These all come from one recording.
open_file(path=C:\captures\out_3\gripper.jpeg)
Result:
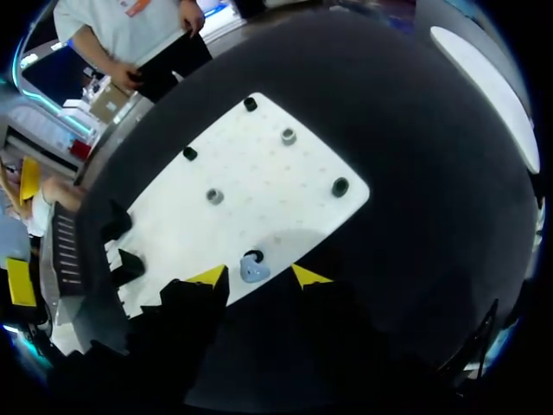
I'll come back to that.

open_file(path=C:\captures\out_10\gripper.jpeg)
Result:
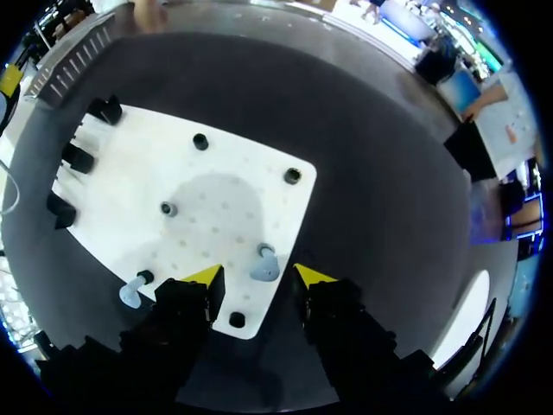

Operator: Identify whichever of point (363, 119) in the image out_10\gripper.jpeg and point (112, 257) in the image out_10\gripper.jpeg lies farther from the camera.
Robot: point (363, 119) in the image out_10\gripper.jpeg
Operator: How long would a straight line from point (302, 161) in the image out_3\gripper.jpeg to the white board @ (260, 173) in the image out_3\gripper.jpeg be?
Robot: 3.5cm
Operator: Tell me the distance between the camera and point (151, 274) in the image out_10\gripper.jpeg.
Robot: 11.9cm
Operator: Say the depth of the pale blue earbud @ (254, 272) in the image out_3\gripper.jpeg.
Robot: 10.0cm
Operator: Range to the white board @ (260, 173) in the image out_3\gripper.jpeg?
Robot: 14.9cm
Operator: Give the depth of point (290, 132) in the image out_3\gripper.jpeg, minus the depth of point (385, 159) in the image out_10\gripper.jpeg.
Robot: -2.6cm
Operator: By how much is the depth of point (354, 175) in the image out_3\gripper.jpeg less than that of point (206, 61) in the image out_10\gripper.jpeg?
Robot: 4.0cm
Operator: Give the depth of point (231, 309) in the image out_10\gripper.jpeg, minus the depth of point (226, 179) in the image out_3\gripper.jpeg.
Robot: -3.3cm
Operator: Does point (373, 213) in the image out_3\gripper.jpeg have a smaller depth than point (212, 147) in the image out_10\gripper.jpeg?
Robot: yes
